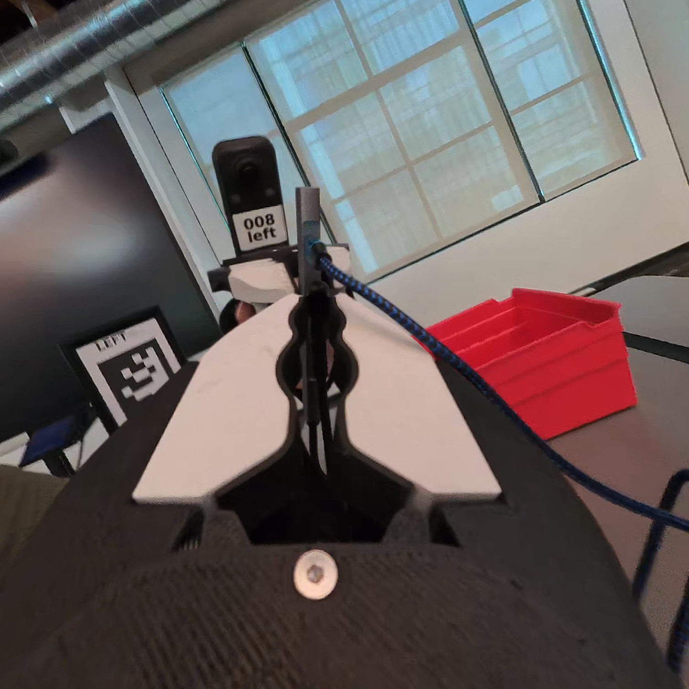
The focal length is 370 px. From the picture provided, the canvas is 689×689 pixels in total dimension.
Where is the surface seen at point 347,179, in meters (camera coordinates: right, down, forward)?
(0.014, -1.306, 2.778)

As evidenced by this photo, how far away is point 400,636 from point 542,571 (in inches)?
0.98

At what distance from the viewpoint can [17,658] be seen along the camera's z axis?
0.046 metres

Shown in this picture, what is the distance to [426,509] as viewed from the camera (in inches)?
2.61

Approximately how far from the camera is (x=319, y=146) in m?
2.723

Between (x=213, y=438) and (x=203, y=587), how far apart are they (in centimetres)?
2.9

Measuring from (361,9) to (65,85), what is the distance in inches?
82.22

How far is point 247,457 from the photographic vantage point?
2.81 inches

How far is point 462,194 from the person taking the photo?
2.809 meters

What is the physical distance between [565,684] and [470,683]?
1.1 cm

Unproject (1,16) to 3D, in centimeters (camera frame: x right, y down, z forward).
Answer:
(-220.5, -211.7, 205.6)

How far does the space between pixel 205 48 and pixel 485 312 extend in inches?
124.60

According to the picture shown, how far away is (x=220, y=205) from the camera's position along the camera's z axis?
2781 millimetres

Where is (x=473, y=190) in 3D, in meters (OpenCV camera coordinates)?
(0.976, -1.206, 2.802)

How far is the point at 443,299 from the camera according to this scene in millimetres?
2883

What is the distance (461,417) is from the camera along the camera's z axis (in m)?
0.082

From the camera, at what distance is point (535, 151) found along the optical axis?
108.10 inches
